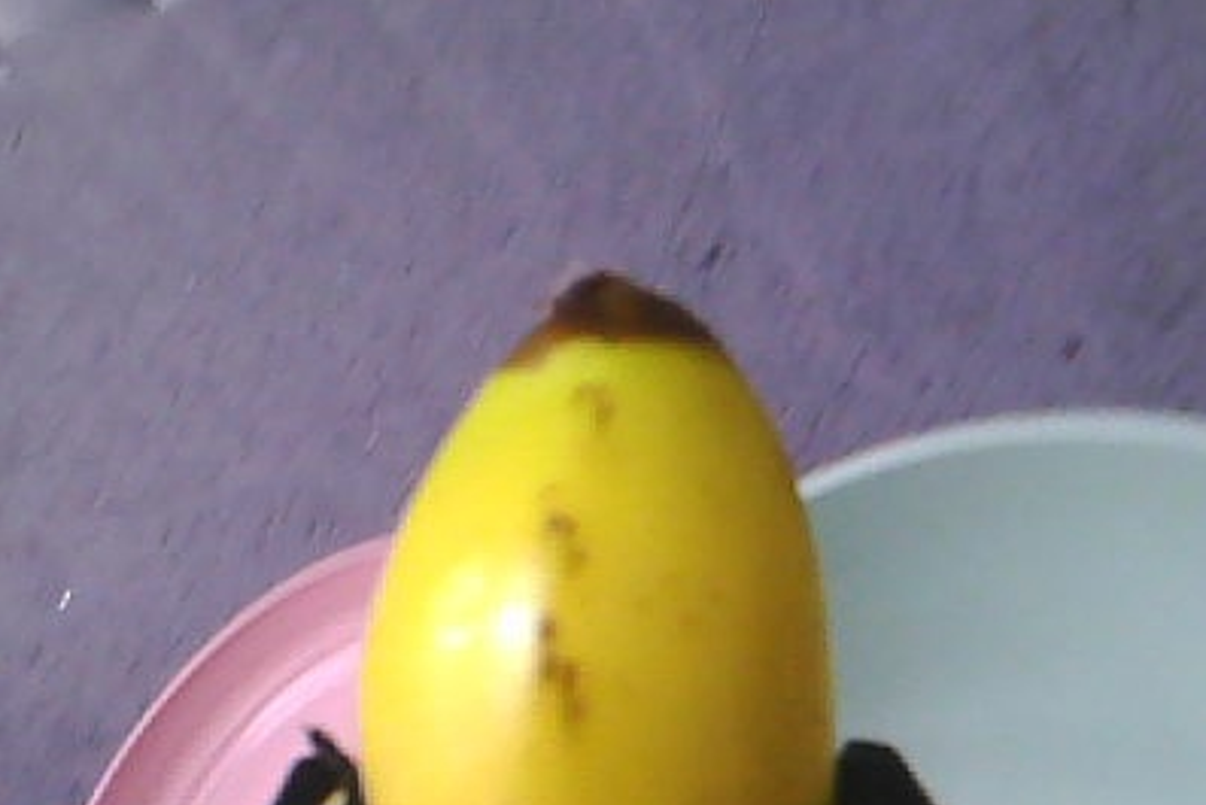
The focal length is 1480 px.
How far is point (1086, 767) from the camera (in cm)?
29.5
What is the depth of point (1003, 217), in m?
0.42
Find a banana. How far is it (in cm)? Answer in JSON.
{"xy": [603, 745], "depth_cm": 9.4}
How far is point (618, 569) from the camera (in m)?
0.10
